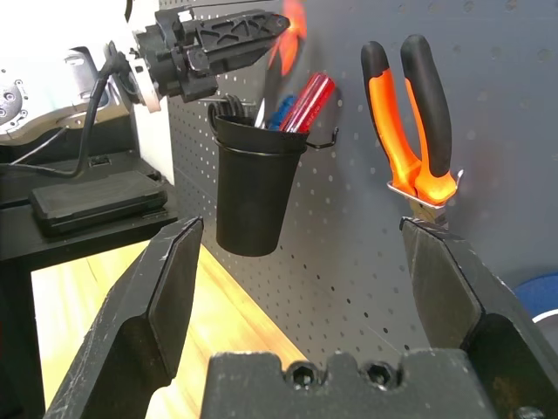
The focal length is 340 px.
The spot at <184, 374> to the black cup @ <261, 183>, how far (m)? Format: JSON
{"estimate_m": 0.283}

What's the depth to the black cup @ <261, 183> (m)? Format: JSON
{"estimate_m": 0.291}

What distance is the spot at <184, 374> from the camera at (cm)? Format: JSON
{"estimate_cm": 42.6}

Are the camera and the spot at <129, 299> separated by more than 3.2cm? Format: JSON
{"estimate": true}

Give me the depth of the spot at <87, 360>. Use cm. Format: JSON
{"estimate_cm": 6.7}

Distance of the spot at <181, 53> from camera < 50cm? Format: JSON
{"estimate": true}

